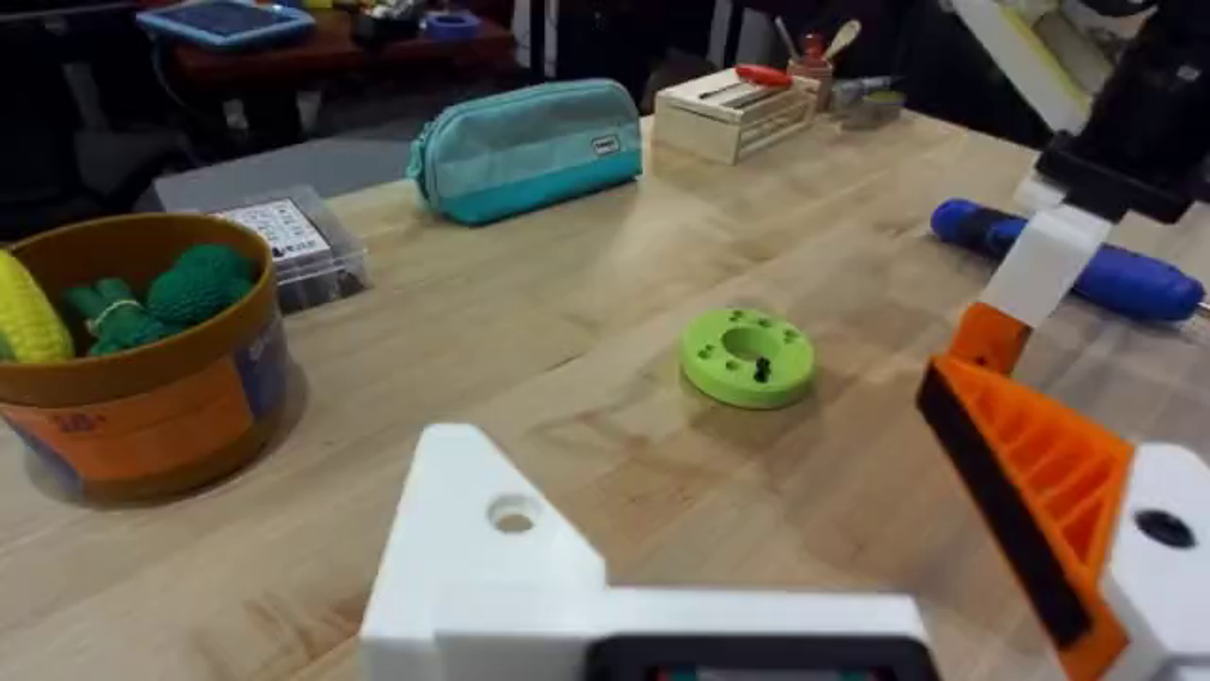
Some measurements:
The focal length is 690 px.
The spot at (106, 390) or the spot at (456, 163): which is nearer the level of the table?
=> The spot at (456, 163)
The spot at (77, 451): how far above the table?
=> 4.2 cm
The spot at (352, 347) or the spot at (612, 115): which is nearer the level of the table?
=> The spot at (352, 347)
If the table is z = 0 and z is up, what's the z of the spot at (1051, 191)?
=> 15.6 cm
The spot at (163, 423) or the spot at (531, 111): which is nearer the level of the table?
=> The spot at (163, 423)
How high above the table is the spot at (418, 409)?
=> 0.0 cm
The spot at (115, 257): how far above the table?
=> 7.7 cm
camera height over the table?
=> 28.6 cm
